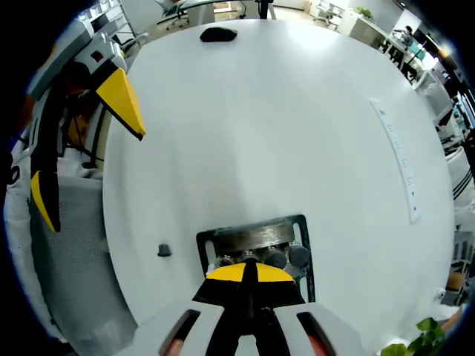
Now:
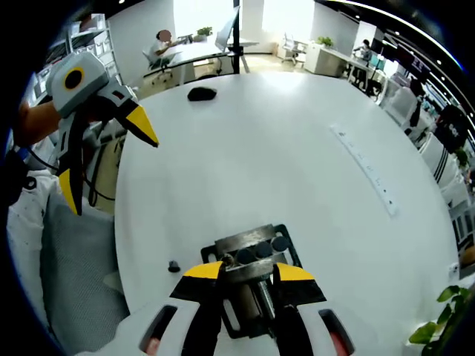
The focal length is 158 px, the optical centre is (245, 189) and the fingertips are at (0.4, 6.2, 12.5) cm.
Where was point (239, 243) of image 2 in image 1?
[245, 243]
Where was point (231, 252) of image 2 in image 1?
[234, 253]
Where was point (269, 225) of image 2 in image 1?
[287, 221]
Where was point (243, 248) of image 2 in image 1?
[250, 250]
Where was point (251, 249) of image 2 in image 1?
[261, 256]
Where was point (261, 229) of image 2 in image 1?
[276, 227]
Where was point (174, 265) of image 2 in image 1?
[164, 250]
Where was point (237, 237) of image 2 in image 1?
[244, 235]
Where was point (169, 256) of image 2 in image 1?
[161, 238]
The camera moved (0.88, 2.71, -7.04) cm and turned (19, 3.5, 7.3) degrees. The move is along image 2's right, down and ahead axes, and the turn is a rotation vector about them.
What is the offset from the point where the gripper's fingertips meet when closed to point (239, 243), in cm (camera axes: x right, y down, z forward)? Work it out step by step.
In image 1: (245, 243)
Lens distortion: small
Without the rotation = (245, 243) rotated by (-19, -3.5, -7.3) degrees = (246, 312)
Disparity in y = 312 - 243 = 69 px
Pixels from centre = 312 - 189 = 123 px
Depth = (focal length · move down - pixels from centre · move ahead) / disparity = (158 · 2.71 - 123 · (-7.04)) / 69 = (428.18 - (-865.92)) / 69 = 1294.1 / 69 = 18.8 cm
Right of the camera ≈ -0.7 cm
Down from the camera ≈ 6.8 cm
Offset = (right, down, depth) - fingertips = (-0.7, 6.8, 18.8) - (0.4, 6.2, 12.5) = (-1.1, 0.6, 6.3) cm
If I closed now, would that point be between the fingertips? no
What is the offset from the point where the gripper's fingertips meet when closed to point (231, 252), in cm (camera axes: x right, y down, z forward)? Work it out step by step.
In image 1: (234, 253)
Lens distortion: small
Without the rotation = (234, 253) rotated by (-19, -3.5, -7.3) degrees = (235, 329)
Disparity in y = 329 - 252 = 77 px
Pixels from centre = 329 - 189 = 140 px
Depth = (focal length · move down - pixels from centre · move ahead) / disparity = (158 · 2.71 - 140 · (-7.04)) / 77 = (428.18 - (-985.6)) / 77 = 1413.78 / 77 = 18.4 cm
Right of the camera ≈ -1.6 cm
Down from the camera ≈ 7.8 cm
Offset = (right, down, depth) - fingertips = (-1.6, 7.8, 18.4) - (0.4, 6.2, 12.5) = (-2.0, 1.6, 5.9) cm
If I closed now, would that point be between the fingertips? no
